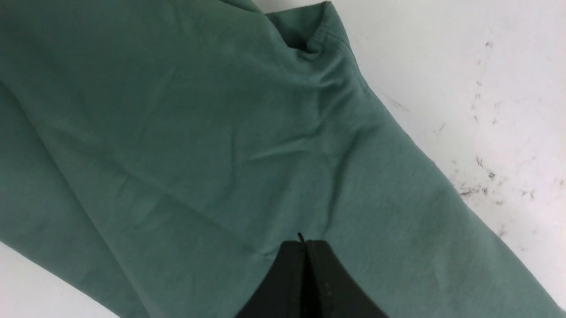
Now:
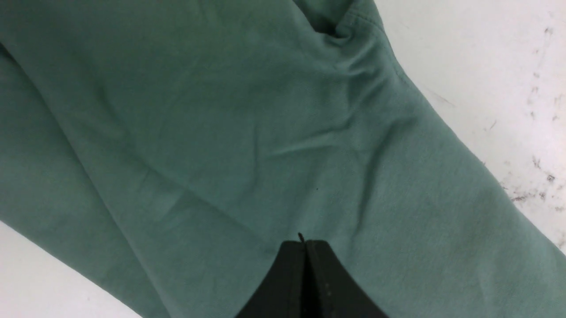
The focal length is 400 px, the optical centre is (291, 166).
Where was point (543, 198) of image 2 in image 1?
[485, 193]
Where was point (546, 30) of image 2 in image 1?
[487, 44]
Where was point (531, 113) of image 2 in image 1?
[475, 117]
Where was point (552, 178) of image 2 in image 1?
[492, 175]
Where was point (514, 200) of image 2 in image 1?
[461, 195]
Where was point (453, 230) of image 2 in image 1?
[410, 225]
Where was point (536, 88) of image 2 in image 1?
[478, 95]
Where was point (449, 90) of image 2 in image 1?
[404, 98]
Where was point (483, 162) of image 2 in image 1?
[436, 163]
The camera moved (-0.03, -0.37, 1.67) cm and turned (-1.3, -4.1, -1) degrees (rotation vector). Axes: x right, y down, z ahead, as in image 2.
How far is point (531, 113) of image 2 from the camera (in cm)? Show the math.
Match in image 1: (475, 117)
Lens distortion: small
Corrected for the turn = (475, 117) rotated by (1.3, 4.1, 1) degrees = (513, 109)
Parallax in x = 513 - 531 = -18 px
Pixels from centre = 513 - 291 = 222 px
Depth = (focal length * move right - pixels from centre * move ahead) / parallax = (400 * (-0.03) - 222 * 1.67) / (-18) = (-12 - 370.74) / (-18) = -382.74 / (-18) = 21.3 cm
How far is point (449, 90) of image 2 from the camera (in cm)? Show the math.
Match in image 1: (404, 98)
Lens distortion: small
Corrected for the turn = (404, 98) rotated by (1.3, 4.1, 1) degrees = (437, 89)
Parallax in x = 437 - 449 = -12 px
Pixels from centre = 437 - 291 = 146 px
Depth = (focal length * move right - pixels from centre * move ahead) / parallax = (400 * (-0.03) - 146 * 1.67) / (-12) = (-12 - 243.82) / (-12) = -255.82 / (-12) = 21.3 cm
